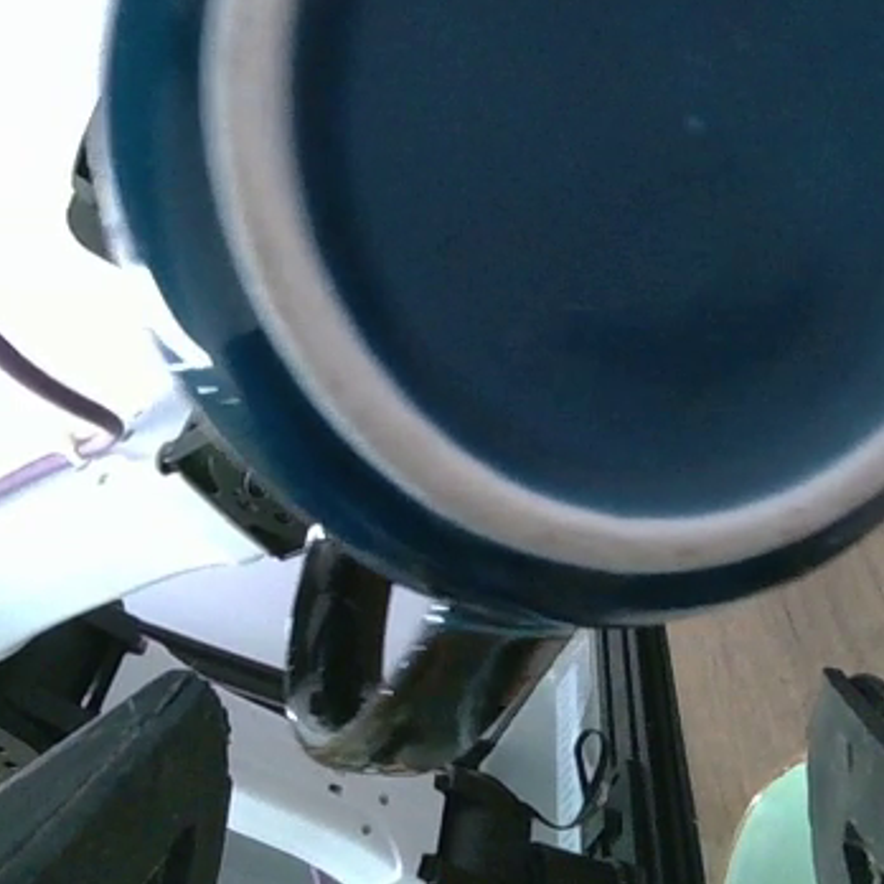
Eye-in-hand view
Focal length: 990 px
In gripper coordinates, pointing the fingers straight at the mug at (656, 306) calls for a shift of 1 cm right and 4 cm up.
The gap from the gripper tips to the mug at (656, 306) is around 4 cm.
